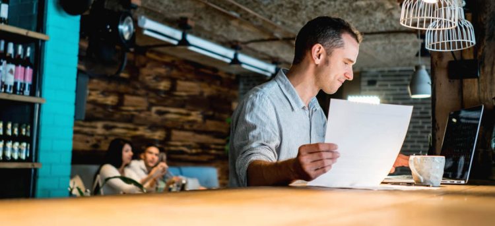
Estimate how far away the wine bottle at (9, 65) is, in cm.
315.2
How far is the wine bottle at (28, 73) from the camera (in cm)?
328.3
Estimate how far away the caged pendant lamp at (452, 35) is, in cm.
258.6
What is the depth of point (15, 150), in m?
3.213
